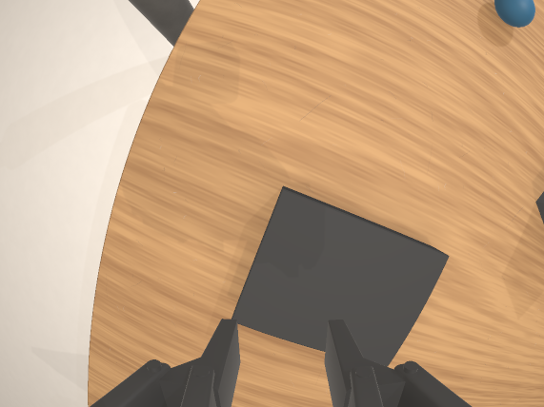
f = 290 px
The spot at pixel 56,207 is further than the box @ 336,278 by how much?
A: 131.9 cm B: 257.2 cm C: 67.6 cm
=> C
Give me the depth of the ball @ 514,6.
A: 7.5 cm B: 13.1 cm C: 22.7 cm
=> B
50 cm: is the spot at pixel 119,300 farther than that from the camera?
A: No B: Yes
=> A
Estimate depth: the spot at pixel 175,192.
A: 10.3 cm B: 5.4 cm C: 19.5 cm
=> C
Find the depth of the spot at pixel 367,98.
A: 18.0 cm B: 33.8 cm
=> A
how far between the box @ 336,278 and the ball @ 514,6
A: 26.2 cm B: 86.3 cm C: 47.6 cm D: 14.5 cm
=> A
